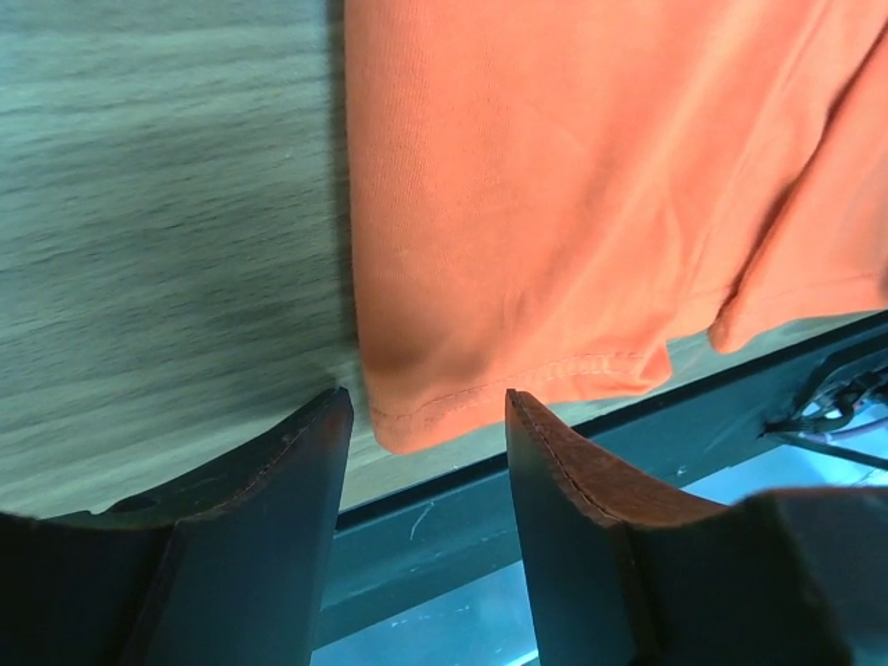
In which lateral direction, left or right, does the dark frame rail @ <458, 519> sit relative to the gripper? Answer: Right
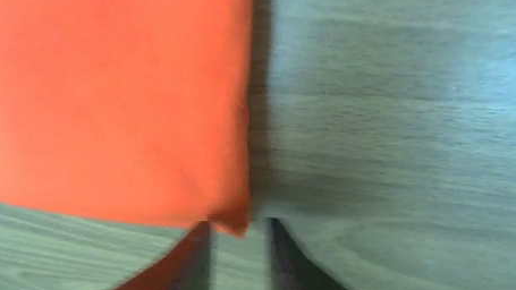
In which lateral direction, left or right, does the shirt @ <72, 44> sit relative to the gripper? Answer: Left
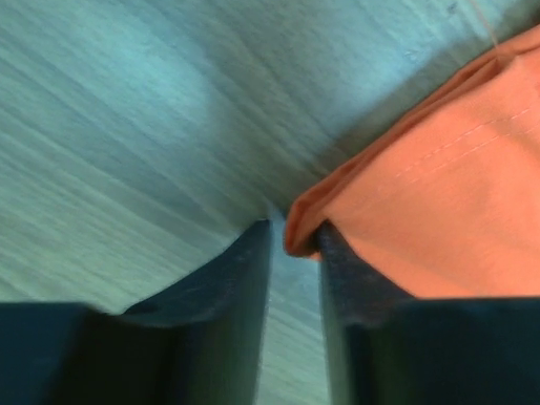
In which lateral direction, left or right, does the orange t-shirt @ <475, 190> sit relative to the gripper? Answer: Right
